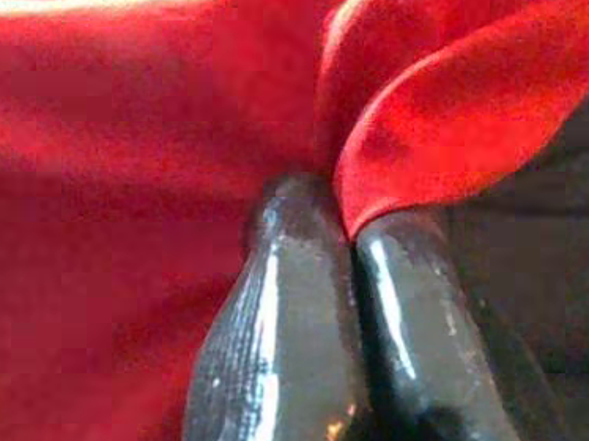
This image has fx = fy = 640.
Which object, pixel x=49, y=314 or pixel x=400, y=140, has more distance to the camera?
Pixel x=49, y=314.
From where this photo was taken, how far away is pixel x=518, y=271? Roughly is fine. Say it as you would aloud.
Sixteen inches.
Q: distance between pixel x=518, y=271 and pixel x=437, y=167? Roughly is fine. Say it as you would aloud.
Fourteen inches.
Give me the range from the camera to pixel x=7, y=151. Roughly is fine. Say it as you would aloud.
Four inches.
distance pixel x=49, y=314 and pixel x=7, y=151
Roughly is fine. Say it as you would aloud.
One inch.
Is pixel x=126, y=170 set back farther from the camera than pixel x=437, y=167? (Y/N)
Y.
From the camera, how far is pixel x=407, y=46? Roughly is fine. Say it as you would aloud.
Three inches.
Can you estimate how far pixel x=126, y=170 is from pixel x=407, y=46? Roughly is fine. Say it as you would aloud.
Two inches.
